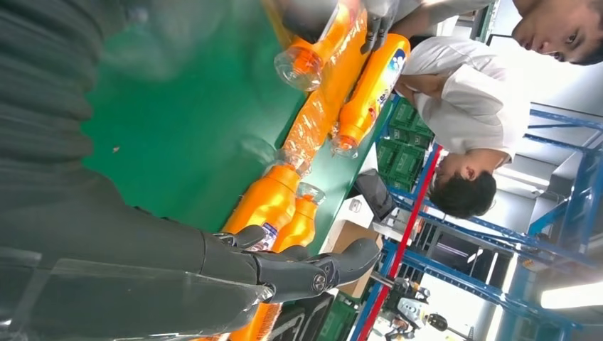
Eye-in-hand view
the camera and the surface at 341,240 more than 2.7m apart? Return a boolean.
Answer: false
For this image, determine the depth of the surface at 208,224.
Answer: approximately 44.6cm
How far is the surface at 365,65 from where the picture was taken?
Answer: approximately 69.2cm
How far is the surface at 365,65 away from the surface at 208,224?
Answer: approximately 47.8cm
